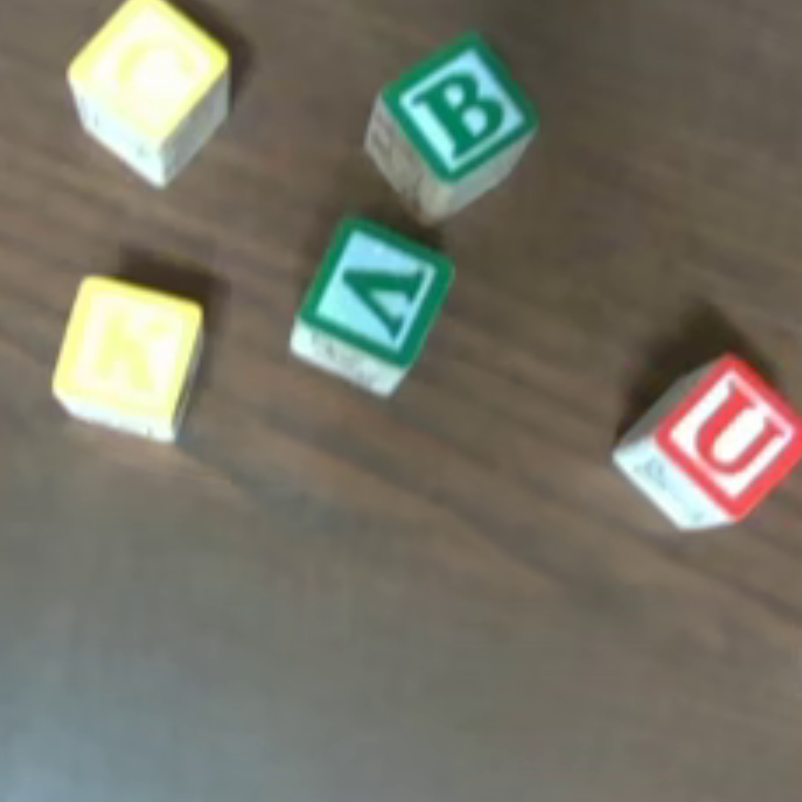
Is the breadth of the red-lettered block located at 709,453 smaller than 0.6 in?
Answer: no
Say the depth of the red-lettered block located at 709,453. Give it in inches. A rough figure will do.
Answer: It's 11 in away.
